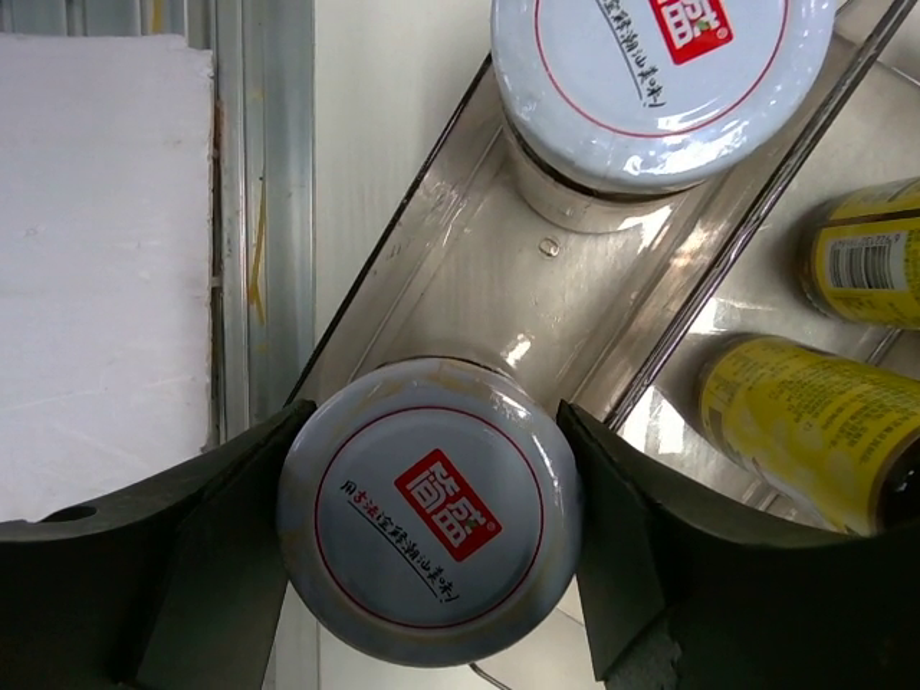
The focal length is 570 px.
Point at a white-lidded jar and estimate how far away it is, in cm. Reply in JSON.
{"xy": [429, 529], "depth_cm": 10.3}
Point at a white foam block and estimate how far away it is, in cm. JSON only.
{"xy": [101, 259], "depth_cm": 21.6}
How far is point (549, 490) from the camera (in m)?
0.103
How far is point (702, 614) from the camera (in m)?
0.062
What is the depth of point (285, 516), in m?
0.106
